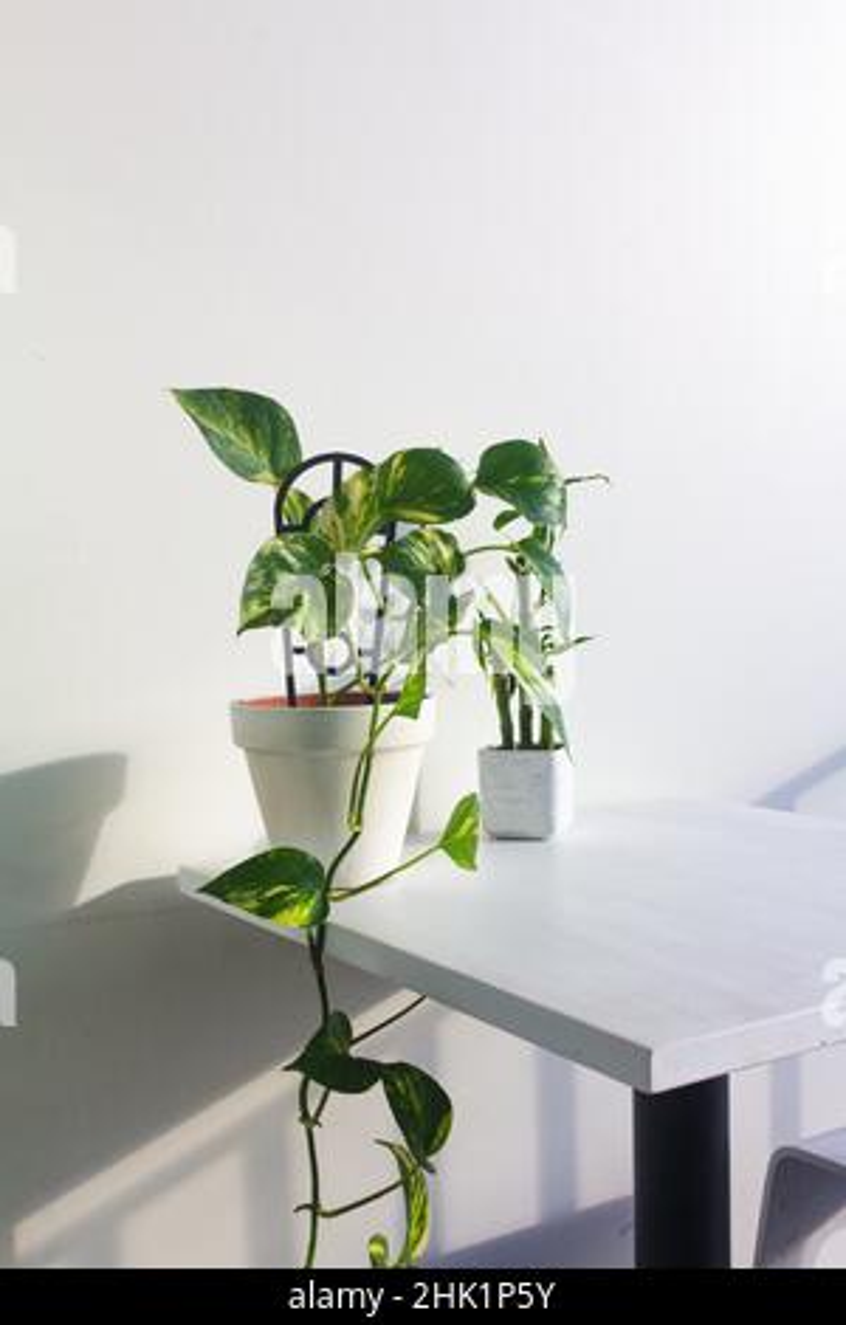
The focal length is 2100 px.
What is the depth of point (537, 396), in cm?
190.2
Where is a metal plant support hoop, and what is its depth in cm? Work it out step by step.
Location: (303, 528)
Edge pixels: (297, 706), (322, 455)
Apparent size = √((322 - 297)² + (706 - 455)²) = 252 px
Physical size ≈ 18.8 cm
Distance = focal length × physical size / apparent size = 2100 × 18.8 / 252 = 156.7 cm
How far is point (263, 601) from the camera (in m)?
1.411
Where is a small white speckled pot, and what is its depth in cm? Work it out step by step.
Location: (525, 793)
Edge pixels: (480, 768), (571, 818)
Apparent size = √((571 - 480)² + (818 - 768)²) = 104 px
Physical size ≈ 8.4 cm
Distance = focal length × physical size / apparent size = 2100 × 8.4 / 104 = 169.6 cm
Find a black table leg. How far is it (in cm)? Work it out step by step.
Location: (683, 1176)
Edge pixels: (681, 1267), (686, 1086)
Apparent size = √((686 - 681)² + (1267 - 1086)²) = 181 px
Physical size ≈ 12.7 cm
Distance = focal length × physical size / apparent size = 2100 × 12.7 / 181 = 147.3 cm
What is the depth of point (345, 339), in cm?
178.8
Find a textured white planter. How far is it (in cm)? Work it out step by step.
Location: (325, 779)
Edge pixels: (232, 711), (407, 830)
Apparent size = √((407 - 232)² + (830 - 711)²) = 212 px
Physical size ≈ 15.2 cm
Distance = focal length × physical size / apparent size = 2100 × 15.2 / 212 = 150.6 cm
